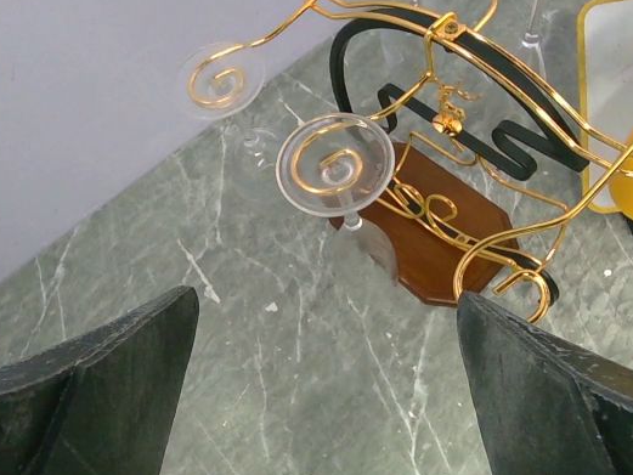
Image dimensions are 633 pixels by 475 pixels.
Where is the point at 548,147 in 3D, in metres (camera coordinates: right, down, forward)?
(0.146, -0.056, 0.293)

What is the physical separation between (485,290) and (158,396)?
0.445 m

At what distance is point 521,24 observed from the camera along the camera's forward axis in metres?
0.632

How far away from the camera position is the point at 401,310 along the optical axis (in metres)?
0.515

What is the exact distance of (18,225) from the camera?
1.937 feet

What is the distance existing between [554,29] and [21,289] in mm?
778

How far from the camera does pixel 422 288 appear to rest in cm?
50.6

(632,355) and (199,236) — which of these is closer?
(632,355)

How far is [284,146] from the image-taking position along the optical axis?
0.294m

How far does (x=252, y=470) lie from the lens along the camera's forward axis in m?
0.482

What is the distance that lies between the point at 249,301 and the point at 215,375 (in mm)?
90

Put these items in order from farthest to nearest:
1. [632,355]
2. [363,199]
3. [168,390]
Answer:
1. [632,355]
2. [363,199]
3. [168,390]

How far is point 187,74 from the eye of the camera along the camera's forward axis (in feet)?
1.142

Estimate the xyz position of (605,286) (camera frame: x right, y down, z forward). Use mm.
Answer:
(301, 51, 482)

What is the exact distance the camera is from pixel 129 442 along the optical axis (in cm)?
10.3

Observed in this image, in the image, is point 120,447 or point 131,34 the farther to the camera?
point 131,34

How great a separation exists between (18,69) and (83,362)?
48.5 cm

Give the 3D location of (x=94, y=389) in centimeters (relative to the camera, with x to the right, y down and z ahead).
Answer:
(-4.1, 2.8, 8.8)

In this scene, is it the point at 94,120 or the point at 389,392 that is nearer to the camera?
the point at 389,392

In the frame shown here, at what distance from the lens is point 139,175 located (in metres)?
0.655

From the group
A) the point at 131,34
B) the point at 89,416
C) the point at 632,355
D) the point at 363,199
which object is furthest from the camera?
the point at 131,34

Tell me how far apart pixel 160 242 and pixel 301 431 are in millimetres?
292

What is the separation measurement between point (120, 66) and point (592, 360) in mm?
554
